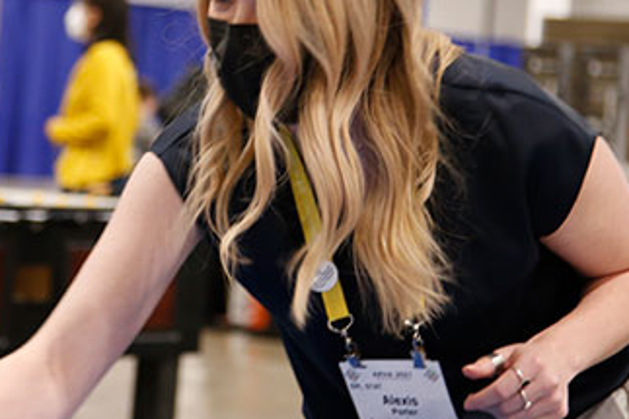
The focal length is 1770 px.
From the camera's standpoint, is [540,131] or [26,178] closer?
[540,131]

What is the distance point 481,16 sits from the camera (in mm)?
21649

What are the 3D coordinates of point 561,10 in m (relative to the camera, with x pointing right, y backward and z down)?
(2.93, -21.07, -2.36)

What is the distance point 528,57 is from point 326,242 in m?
9.04

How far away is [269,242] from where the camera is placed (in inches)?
70.8

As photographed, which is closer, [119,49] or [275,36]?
[275,36]

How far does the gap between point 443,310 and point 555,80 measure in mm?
8751

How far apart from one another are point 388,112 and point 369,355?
0.83 ft

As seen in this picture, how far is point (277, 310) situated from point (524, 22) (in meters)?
19.6

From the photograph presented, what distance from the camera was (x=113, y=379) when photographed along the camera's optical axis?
291 inches

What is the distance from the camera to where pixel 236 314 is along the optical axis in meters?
9.57

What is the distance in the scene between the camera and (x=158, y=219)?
1808 millimetres

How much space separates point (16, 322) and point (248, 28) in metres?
3.29

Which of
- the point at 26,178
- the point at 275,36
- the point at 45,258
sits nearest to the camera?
the point at 275,36

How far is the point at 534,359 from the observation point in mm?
1677

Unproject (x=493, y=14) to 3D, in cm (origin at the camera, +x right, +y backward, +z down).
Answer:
(218, -2164, -238)

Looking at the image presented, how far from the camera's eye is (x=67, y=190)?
6657mm

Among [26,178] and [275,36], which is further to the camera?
[26,178]

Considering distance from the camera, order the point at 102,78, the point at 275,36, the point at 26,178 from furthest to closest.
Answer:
the point at 26,178
the point at 102,78
the point at 275,36

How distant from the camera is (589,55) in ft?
34.1

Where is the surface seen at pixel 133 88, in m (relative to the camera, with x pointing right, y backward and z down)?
(-0.68, -6.59, -0.45)

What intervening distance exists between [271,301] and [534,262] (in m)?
0.28

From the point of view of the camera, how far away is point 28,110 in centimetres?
1771
